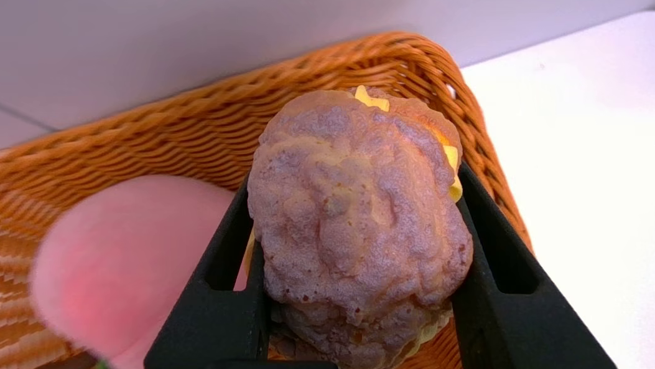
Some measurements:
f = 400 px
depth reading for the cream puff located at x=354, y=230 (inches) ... 3.3
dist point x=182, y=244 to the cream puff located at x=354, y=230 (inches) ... 5.1
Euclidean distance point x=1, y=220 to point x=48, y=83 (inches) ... 4.2
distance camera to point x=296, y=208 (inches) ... 3.5
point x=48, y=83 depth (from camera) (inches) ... 7.1
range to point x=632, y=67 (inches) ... 11.1
